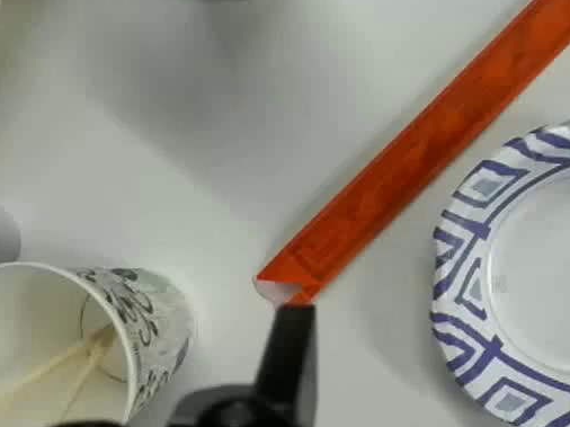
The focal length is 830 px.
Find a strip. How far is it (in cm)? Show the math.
Location: (436, 133)
Edge pixels: (409, 121), (451, 164)
Size in pixels = √((451 - 409)² + (164 - 121)²) = 60 px
True size ≈ 3.0 cm
Depth = focal length · true size / size in pixels = 830 · 3.0 / 60 = 41.5 cm
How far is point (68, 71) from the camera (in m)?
0.439
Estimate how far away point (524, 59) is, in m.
0.400
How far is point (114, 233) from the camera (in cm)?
44.3
